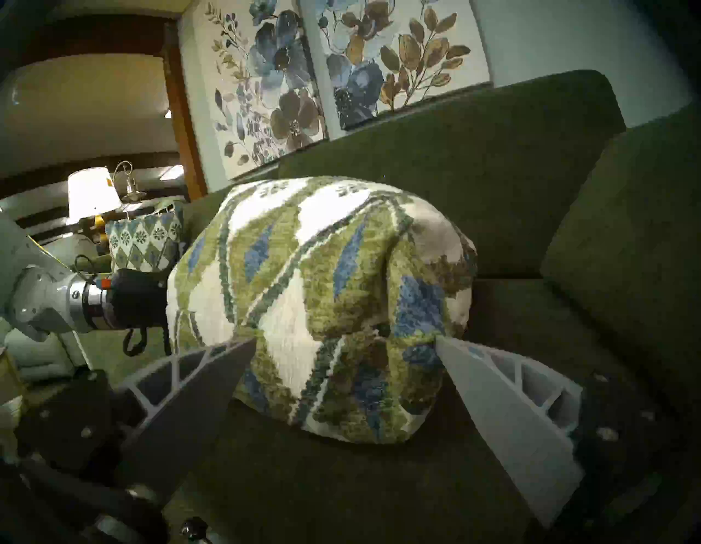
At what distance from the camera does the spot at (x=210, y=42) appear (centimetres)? ~134.0cm.
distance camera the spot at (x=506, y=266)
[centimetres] ~52.0cm.
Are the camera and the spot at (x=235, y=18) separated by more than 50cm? Yes.
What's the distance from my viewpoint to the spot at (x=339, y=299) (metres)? ~0.150m.
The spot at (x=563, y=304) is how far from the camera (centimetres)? ~33.6cm.
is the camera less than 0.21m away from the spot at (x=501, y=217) No.
